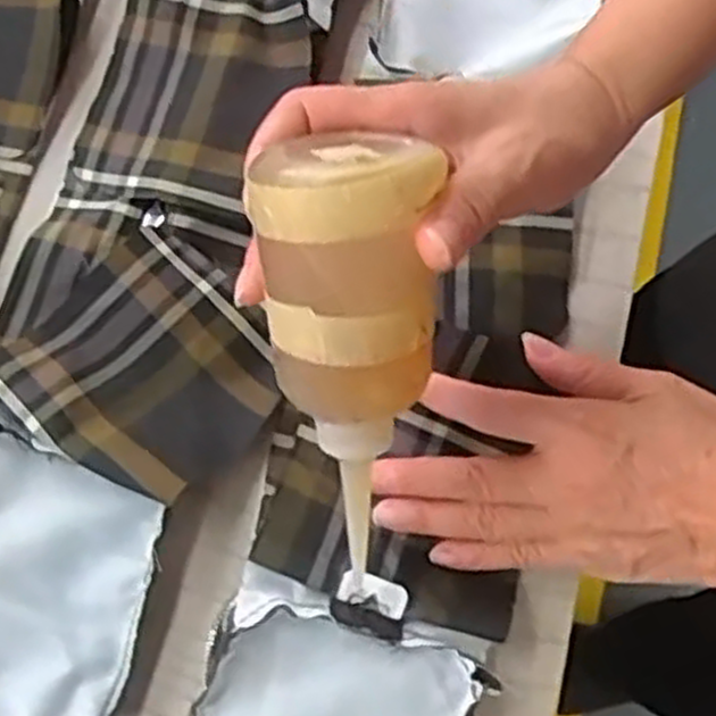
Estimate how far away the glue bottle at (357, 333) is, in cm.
33.0
